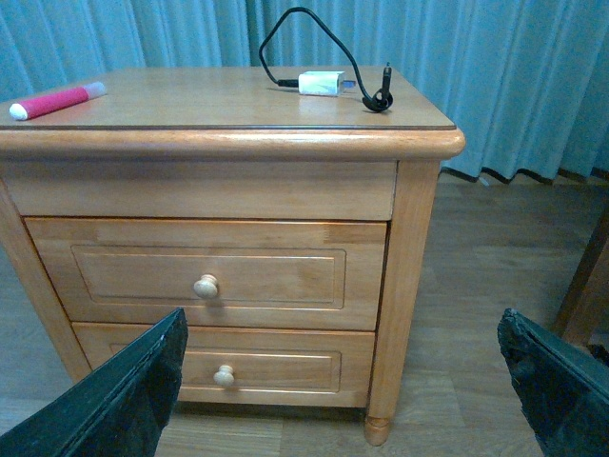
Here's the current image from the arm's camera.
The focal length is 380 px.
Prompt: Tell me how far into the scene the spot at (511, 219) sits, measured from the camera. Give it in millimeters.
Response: It's roughly 1167 millimeters from the lens.

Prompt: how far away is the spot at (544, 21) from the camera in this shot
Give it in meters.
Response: The spot at (544, 21) sits about 1.138 meters away.

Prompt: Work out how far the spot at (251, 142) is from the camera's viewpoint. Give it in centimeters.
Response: Close to 31.8 centimeters.

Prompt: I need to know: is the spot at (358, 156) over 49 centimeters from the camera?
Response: no

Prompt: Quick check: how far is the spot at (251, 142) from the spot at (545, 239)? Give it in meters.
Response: My estimate is 1.053 meters.

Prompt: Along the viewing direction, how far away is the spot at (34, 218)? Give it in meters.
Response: Close to 0.383 meters.

